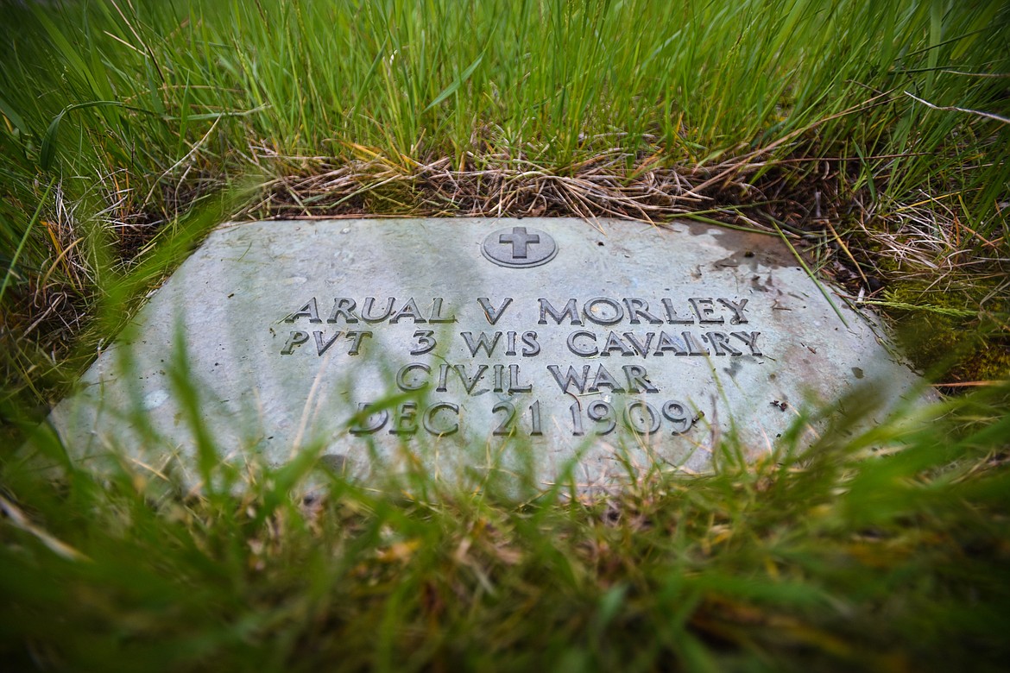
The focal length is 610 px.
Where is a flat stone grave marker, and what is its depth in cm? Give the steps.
Pixel: (476, 351)
Endpoints: (94, 363), (875, 339)
Size in pixels = √((875 - 94)² + (363 - 339)²) = 781 px
Real size ≈ 60.0 cm
Depth = focal length × real size / size in pixels = 610 × 60.0 / 781 = 46.9 cm
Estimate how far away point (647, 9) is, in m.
0.613
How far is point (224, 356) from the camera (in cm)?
46.4
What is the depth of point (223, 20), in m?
0.649
